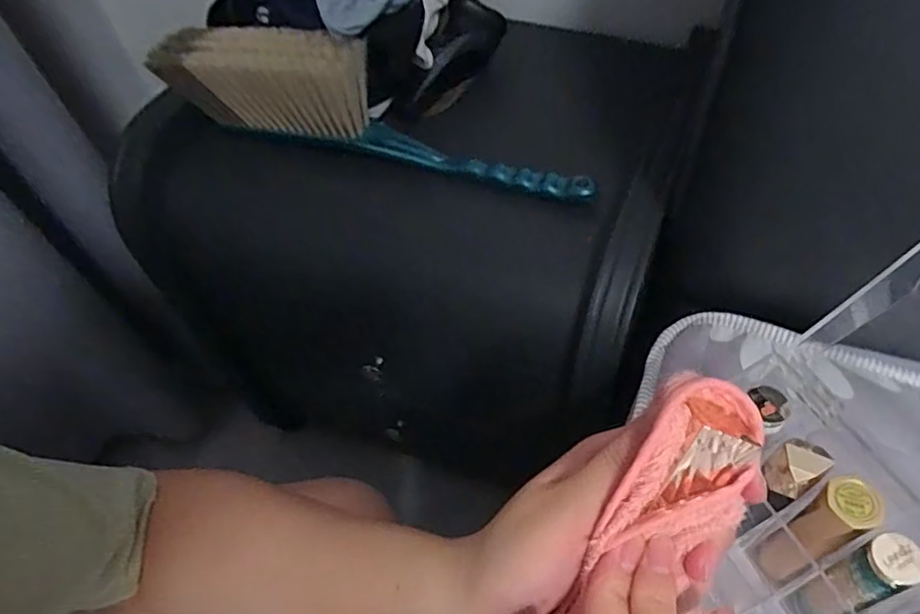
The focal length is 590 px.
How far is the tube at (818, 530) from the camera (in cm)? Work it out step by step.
Opposite edges: (753, 563), (875, 490)
Real size across the line of sight ≈ 6.9 cm
Size in the image = √((875 - 753)² + (563 - 490)²) = 142 px
Depth = focal length × real size / size in the image = 590 × 6.9 / 142 = 28.7 cm
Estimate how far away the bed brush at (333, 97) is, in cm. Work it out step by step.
Opposite edges: (163, 82), (594, 181)
Real size across the line of sight ≈ 37.0 cm
Size in the image = √((594 - 163)² + (181 - 82)²) = 442 px
Depth = focal length × real size / size in the image = 590 × 37.0 / 442 = 49.4 cm
